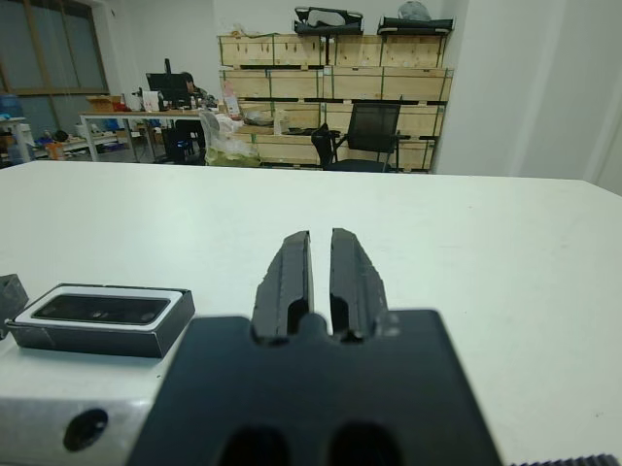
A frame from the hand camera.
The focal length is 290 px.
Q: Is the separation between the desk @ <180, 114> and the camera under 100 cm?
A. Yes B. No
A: B. No
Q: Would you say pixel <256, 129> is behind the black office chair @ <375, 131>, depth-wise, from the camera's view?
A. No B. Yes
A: B. Yes
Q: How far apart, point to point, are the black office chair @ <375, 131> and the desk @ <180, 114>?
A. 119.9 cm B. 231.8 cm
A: B. 231.8 cm
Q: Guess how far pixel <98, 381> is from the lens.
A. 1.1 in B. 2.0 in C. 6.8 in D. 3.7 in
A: C. 6.8 in
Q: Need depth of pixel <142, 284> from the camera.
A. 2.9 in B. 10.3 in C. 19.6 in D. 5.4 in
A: B. 10.3 in
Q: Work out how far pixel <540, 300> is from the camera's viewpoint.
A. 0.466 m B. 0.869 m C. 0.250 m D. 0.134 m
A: C. 0.250 m
